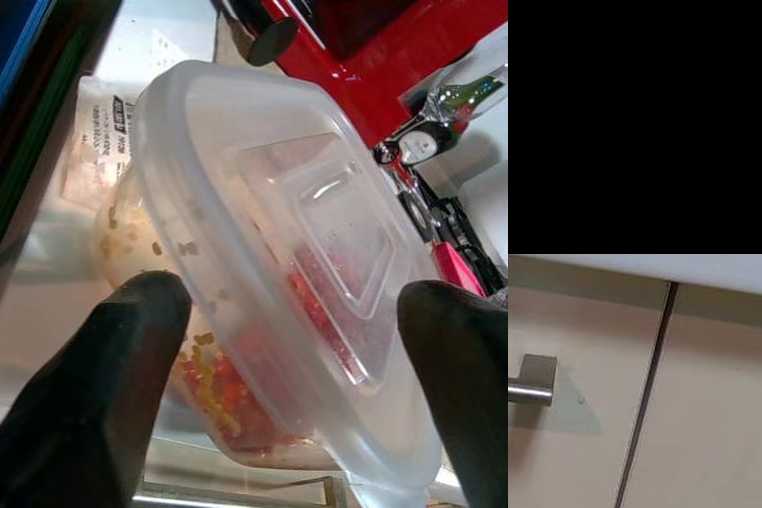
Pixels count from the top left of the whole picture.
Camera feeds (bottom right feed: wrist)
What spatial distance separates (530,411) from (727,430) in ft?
0.305

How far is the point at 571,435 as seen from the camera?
242 millimetres

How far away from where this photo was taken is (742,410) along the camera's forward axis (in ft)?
0.791

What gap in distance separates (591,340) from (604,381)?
2.1cm

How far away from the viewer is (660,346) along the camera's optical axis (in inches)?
8.76

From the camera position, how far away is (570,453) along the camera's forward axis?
0.247 metres

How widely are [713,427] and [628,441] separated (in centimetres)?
4.0

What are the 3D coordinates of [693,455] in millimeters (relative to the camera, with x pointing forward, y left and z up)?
(253, -28, -37)

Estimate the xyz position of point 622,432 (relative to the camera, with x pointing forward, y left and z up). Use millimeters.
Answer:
(243, 7, -25)

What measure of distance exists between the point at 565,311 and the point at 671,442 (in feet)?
0.274

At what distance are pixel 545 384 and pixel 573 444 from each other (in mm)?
51

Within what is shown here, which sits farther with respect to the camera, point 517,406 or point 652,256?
point 517,406

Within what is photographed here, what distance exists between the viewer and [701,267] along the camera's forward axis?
195 mm

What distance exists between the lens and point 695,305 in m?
0.212

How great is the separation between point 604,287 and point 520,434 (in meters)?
0.082

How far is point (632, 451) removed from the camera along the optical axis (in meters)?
0.250

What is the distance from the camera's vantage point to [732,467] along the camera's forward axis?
25.8cm

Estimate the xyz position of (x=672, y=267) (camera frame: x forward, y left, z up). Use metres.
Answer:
(0.194, -0.013, 0.041)

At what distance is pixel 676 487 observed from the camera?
0.263m
